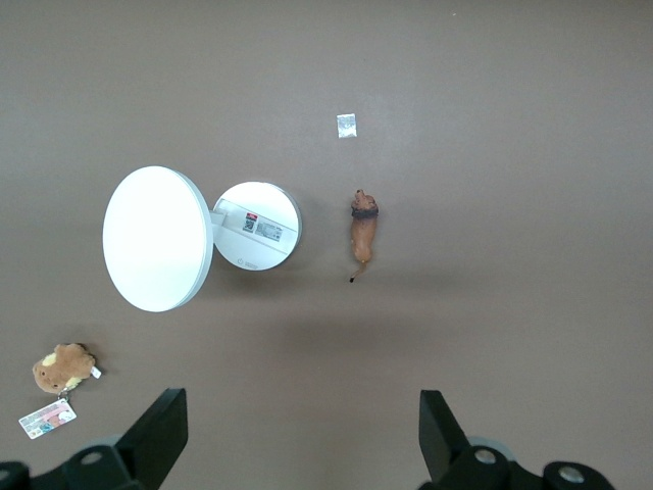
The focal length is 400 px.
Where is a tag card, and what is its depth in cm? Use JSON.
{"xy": [57, 413], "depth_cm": 60.9}
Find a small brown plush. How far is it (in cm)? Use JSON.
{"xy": [62, 370], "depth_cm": 57.2}
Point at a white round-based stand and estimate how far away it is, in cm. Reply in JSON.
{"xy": [161, 230], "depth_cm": 31.6}
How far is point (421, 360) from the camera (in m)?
0.570
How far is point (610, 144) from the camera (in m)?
0.513
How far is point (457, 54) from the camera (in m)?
0.506
